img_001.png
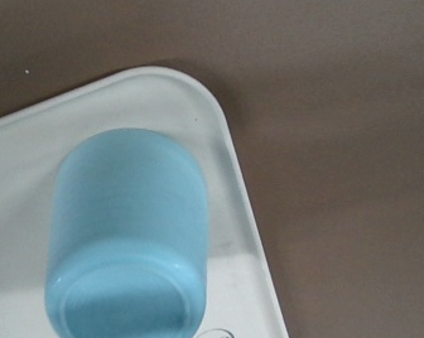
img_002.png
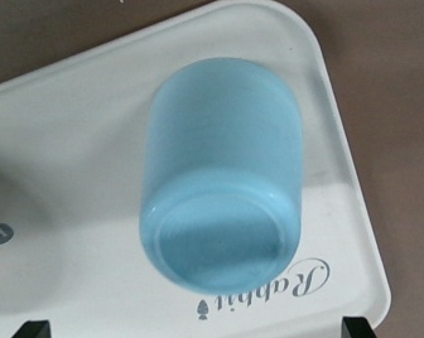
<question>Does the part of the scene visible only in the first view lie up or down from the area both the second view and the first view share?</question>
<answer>up</answer>
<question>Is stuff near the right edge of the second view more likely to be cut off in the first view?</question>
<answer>no</answer>
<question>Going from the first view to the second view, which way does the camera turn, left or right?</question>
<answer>left</answer>
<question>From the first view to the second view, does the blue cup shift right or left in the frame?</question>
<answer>right</answer>
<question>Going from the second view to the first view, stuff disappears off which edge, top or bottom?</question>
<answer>bottom</answer>
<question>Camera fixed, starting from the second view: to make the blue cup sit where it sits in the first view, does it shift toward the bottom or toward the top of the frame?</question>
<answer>toward the bottom</answer>
